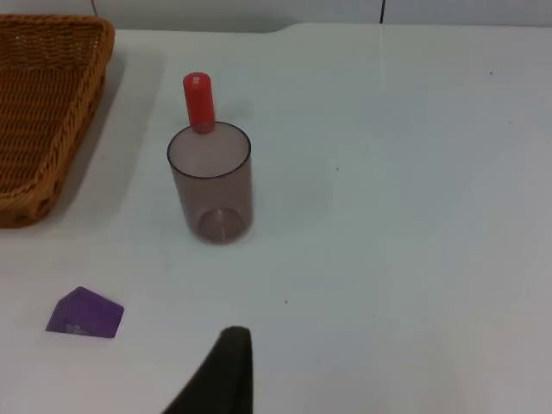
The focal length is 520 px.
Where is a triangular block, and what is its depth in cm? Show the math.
Position in the image: (84, 313)
Edge pixels: (54, 308), (122, 316)
Size in the image = sqrt((122 - 54)^2 + (316 - 308)^2) = 68 px
True size ≈ 5.9 cm
Depth = focal length * true size / size in the image = 520 * 5.9 / 68 = 45.1 cm
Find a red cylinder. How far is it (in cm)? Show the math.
Position in the image: (199, 102)
Edge pixels: (186, 104), (213, 100)
Size in the image = sqrt((213 - 186)^2 + (104 - 100)^2) = 27 px
True size ≈ 2.8 cm
Depth = focal length * true size / size in the image = 520 * 2.8 / 27 = 53.9 cm
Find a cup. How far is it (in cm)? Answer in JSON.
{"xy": [210, 182], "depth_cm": 41.7}
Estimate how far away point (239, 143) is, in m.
0.44
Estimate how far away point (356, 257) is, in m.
0.47
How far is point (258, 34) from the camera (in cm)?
72.7
